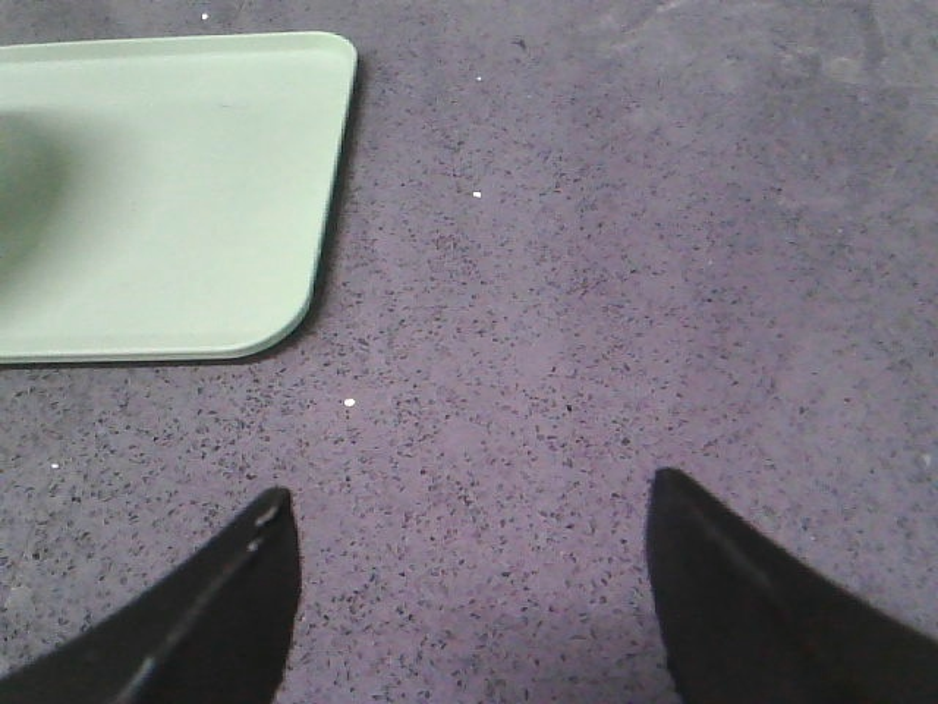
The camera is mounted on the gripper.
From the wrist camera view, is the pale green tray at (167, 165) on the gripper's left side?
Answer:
yes
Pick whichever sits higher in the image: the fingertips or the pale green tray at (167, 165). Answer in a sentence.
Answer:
The pale green tray at (167, 165) is higher in the image.
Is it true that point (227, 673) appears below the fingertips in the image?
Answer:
Yes.
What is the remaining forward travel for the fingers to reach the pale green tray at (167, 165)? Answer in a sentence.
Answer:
Along where the gripper points, the separation between its tips and the pale green tray at (167, 165) is 32.6 cm.
